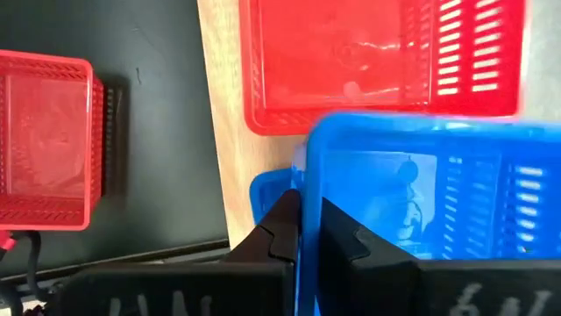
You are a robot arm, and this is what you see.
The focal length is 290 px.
Operator: how far apart the spot at (188, 125) and the spot at (123, 240)
A: 0.280 m
B: 0.150 m
Robot: B
Operator: Does the spot at (86, 82) or the spot at (208, 36) sit farther from the camera?
A: the spot at (208, 36)
B: the spot at (86, 82)
Robot: B
Operator: Which of the spot at (188, 125) or the spot at (486, 231) is the shorter distance from the camera?
A: the spot at (486, 231)
B: the spot at (188, 125)
Robot: A
Operator: Tell me the distance from the viewpoint to the spot at (123, 240).
A: 0.079 m
B: 0.159 m
C: 0.650 m
D: 0.321 m
Robot: D
Operator: What depth would a depth sensor at the camera report for the spot at (101, 111)?
A: 0.136 m
B: 0.286 m
C: 0.603 m
Robot: B
Operator: What's the distance between the spot at (101, 111) and the spot at (486, 231)?
A: 0.165 m
B: 0.331 m
Robot: B
Operator: What's the depth of the spot at (129, 70) in this frame?
A: 0.304 m
B: 0.147 m
Robot: A
Operator: Distance from the spot at (208, 36) to the spot at (86, 82)?
A: 0.303 m
B: 0.188 m
Robot: B
